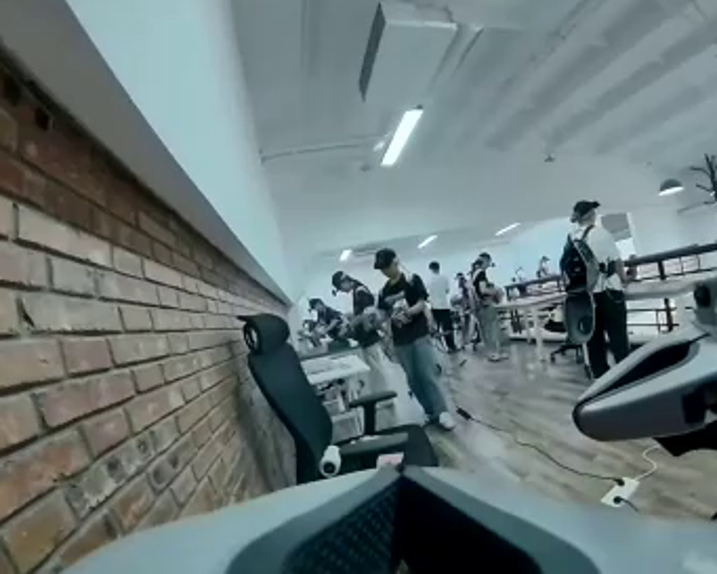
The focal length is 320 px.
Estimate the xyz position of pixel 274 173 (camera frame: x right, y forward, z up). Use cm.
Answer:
(-99.9, 365.9, 134.8)

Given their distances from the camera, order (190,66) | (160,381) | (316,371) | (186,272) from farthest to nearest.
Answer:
(316,371) → (186,272) → (190,66) → (160,381)

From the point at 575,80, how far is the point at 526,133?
43.60 inches

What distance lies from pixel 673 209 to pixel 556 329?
13.220 feet

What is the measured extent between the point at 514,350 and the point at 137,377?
4.996 metres

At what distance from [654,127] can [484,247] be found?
3430 millimetres

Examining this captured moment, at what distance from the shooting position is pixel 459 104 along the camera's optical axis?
3.241 metres

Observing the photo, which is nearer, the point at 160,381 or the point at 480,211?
the point at 160,381

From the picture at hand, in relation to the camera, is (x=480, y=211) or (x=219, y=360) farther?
(x=480, y=211)

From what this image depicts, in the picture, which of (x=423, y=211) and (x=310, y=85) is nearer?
(x=310, y=85)

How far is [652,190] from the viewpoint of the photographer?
4.345m

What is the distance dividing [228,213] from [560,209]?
16.471 ft

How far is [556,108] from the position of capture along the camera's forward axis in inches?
133.17

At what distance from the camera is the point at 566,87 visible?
2.982m

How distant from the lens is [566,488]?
1170mm

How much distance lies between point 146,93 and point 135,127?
0.188ft

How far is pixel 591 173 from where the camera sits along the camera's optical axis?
4.379 meters

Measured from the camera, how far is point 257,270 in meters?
1.796

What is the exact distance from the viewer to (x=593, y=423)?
0.155 metres

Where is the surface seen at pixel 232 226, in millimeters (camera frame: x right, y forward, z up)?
(-445, 1092, 219)

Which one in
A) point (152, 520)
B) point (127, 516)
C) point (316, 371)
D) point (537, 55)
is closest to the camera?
point (127, 516)

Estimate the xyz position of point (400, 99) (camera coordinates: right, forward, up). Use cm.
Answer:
(34.7, 262.2, 167.4)

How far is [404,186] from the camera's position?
4196 mm
